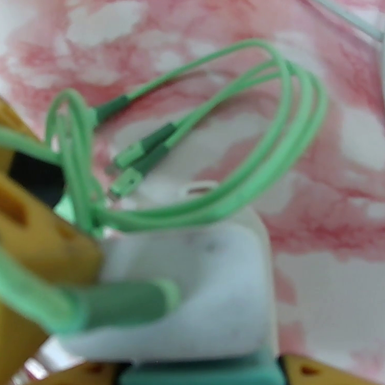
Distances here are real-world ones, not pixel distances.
Q: how far is it point (243, 284) to point (335, 69)
A: 13.9cm.
Q: how far point (210, 364) from point (351, 245)
A: 10.1cm.
Q: Compute the norm of the vector from point (17, 38) to point (41, 21).
A: 2.0cm.
Q: Which one is more in the foreground, point (351, 245) or point (17, 38)?
A: Point (351, 245).
Q: Identify the one closer to the camera: point (210, 364) or point (377, 199).
A: Point (210, 364).
Q: depth from camera for point (335, 69)
A: 16.0cm.
Q: Depth estimate for point (41, 21), please.
A: 19.4cm.
